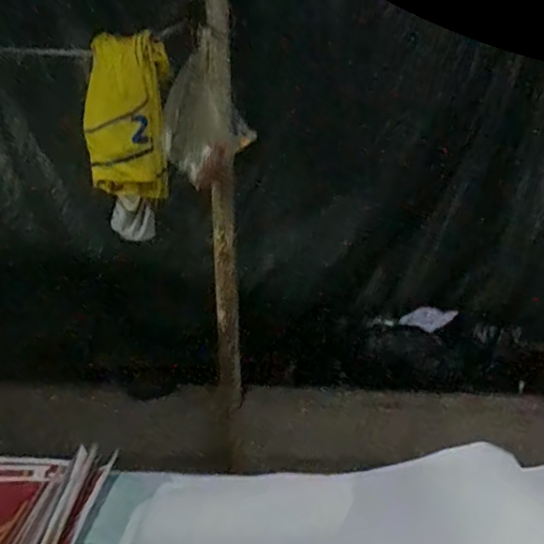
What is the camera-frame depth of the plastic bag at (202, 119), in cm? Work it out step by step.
Opposite edges: (200, 26), (254, 141)
Actual size parallel to the image plane ≈ 31.0 cm
Size in pixels = √((254 − 200)² + (141 − 26)²) = 127 px
Focal length ≈ 560 px
Depth = focal length × actual size ÷ size in pixels = 560 × 31.0 ÷ 127 = 136.7 cm
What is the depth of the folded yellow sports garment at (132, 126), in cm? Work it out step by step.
Opposite edges: (127, 35), (124, 196)
Actual size parallel to the image plane ≈ 38.9 cm
Size in pixels = √((127 − 124)² + (196 − 35)²) = 161 px
Depth = focal length × actual size ÷ size in pixels = 560 × 38.9 ÷ 161 = 135.3 cm
